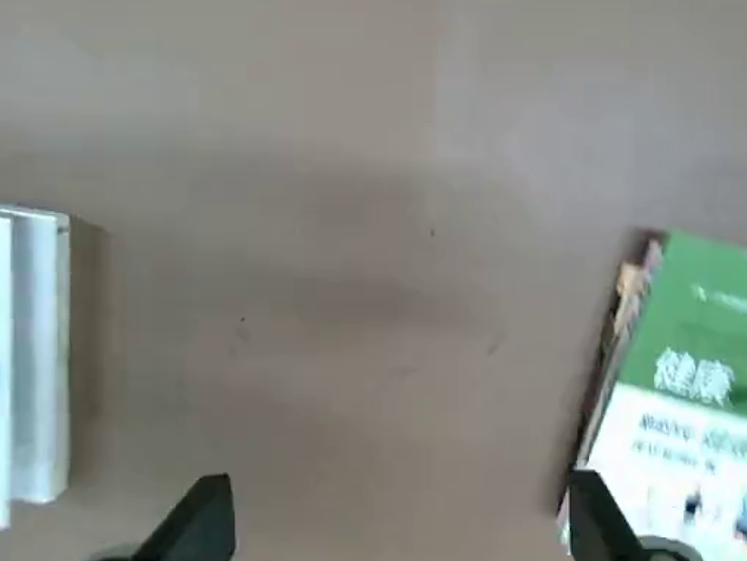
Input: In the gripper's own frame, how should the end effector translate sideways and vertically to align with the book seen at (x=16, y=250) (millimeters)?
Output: 309 millimeters left and 41 millimeters up
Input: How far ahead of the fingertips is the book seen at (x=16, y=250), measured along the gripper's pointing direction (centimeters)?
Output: 27.6 centimeters
